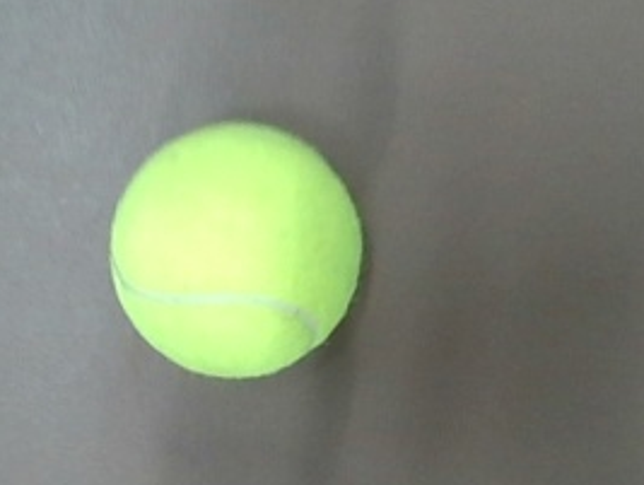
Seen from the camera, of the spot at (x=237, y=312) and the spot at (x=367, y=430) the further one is the spot at (x=367, y=430).
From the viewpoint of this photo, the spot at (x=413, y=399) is 26.7 cm away.
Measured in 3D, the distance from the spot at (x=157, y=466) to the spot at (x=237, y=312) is 8.2 cm.
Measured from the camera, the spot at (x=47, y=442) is 25.5 cm away.
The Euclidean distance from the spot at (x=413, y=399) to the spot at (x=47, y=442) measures 10.4 cm.
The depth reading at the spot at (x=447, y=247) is 26.4 cm.
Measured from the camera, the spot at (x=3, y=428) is 25.3 cm away.
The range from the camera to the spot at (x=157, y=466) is 25.9 cm.
